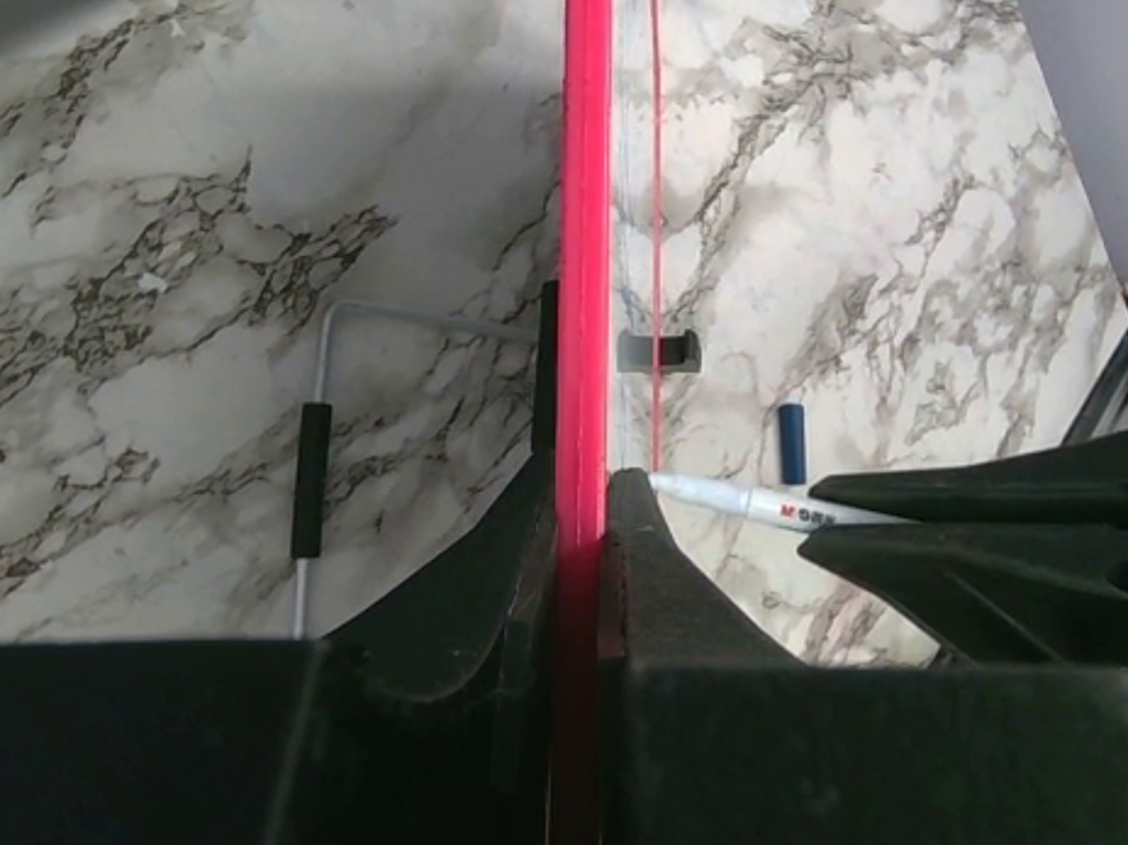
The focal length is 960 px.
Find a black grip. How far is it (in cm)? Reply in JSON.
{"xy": [317, 412], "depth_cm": 33.5}
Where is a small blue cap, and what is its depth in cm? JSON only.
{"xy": [790, 417], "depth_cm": 49.4}
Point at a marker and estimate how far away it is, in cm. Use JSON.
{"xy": [795, 515], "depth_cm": 26.3}
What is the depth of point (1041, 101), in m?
0.724
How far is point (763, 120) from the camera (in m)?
0.509
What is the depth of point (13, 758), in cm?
3.1
